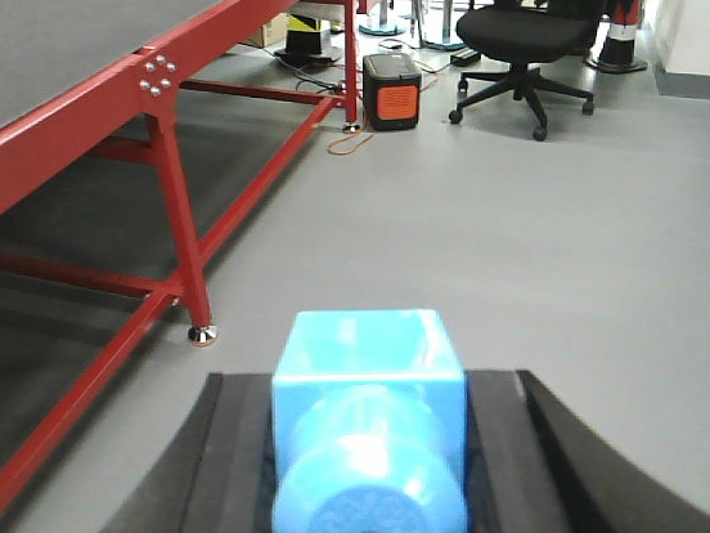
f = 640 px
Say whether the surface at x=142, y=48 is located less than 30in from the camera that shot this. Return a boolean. false
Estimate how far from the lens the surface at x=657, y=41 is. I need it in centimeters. 309cm
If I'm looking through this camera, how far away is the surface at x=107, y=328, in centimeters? 170cm
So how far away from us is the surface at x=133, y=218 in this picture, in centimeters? 215cm
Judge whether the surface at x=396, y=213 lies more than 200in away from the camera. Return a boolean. false
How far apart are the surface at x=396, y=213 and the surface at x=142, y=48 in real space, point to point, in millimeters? 1082mm
